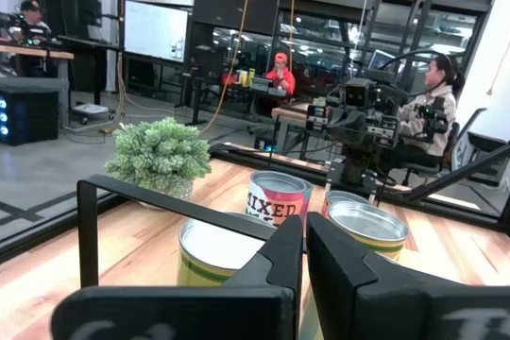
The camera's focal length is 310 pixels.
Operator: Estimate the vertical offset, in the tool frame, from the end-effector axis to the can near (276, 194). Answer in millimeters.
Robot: down by 50
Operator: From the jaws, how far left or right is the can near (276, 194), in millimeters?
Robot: left by 9
